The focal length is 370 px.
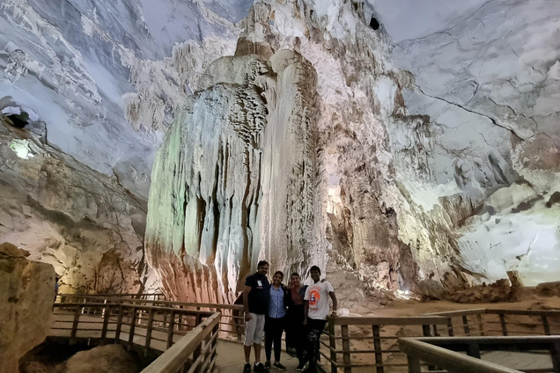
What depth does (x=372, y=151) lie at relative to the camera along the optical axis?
41.4 ft

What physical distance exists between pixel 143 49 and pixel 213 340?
9.20 metres

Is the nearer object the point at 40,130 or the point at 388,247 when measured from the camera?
the point at 40,130

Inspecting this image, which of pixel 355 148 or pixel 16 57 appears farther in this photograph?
pixel 355 148

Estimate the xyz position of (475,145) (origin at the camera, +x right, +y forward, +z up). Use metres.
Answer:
(4.86, 9.04, 1.02)

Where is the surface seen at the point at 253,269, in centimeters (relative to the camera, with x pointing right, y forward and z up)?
(-53, 722, -163)

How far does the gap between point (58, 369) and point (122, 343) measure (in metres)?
1.03

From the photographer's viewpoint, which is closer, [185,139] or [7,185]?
[185,139]

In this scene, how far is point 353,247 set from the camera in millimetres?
16416

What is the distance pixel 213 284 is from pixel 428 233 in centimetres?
792

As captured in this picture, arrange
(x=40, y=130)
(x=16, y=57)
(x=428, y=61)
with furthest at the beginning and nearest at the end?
1. (x=40, y=130)
2. (x=16, y=57)
3. (x=428, y=61)

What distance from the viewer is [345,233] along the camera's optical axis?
16.8 meters

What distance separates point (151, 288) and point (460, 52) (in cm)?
1389

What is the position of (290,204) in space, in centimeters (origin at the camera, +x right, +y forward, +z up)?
(19, 701, -34)

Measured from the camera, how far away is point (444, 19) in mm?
7093

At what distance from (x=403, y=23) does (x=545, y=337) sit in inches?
275

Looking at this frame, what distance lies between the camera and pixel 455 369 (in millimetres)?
1716

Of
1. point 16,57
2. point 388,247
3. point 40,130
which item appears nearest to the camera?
point 16,57

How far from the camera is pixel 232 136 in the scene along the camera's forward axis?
318 inches

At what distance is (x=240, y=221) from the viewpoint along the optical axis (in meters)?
7.57

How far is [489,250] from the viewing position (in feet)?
34.2

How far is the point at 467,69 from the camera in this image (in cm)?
779

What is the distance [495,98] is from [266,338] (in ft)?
23.4
